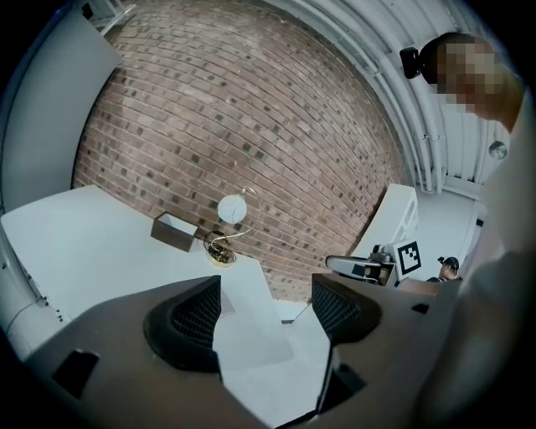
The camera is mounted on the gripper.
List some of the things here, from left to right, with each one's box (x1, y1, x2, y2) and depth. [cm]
brown rectangular box: [151, 212, 198, 252], 46.8 cm
gold desk lamp: [204, 187, 261, 267], 51.8 cm

